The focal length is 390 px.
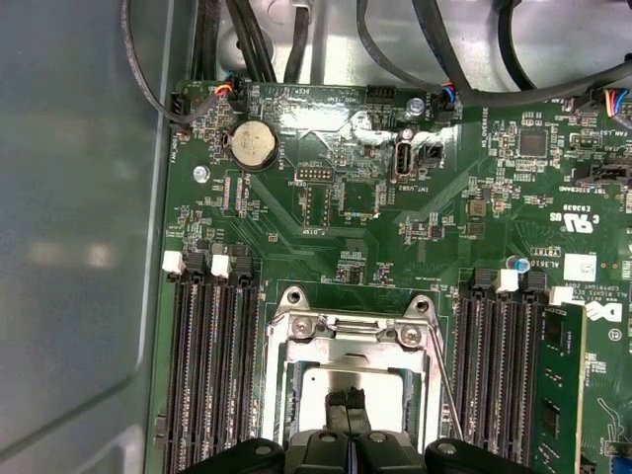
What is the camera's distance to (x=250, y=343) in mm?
172

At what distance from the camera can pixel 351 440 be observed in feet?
0.381

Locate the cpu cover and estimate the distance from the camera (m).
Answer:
[351, 332], 0.166 m

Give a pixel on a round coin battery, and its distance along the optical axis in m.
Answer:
(254, 143), 0.171 m

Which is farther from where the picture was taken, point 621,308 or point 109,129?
point 621,308

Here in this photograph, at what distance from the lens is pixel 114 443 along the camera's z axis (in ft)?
0.509

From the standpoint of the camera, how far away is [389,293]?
0.562ft

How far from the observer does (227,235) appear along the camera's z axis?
177 mm

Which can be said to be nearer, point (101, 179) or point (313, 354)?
point (101, 179)

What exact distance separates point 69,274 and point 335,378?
106 millimetres

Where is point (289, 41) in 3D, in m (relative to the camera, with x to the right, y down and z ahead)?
(-0.012, -0.101, 0.196)

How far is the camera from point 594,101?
15.7 centimetres

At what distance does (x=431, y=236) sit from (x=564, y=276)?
0.059 meters

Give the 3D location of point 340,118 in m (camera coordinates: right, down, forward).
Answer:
(0.012, -0.056, 0.175)

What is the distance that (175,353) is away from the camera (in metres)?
0.173

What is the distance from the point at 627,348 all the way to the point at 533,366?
4.2 centimetres

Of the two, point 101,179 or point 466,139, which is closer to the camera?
point 101,179

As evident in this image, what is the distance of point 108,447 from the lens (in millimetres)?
151

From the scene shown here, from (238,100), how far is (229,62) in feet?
0.137
